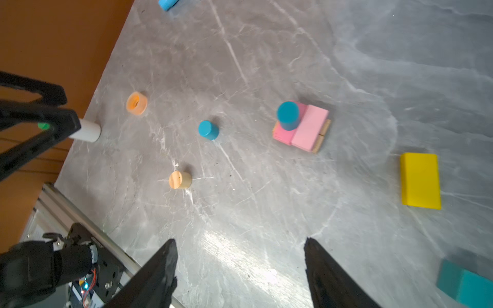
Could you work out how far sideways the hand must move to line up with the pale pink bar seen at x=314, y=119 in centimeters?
10.9cm right
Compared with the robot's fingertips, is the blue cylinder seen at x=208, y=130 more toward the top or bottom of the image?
Top
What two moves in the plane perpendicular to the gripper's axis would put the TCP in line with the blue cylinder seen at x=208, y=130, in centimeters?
5.6cm left, 2.4cm down
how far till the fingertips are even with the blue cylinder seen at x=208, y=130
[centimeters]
About 23.2cm
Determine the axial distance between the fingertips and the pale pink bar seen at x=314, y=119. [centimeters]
About 17.8cm
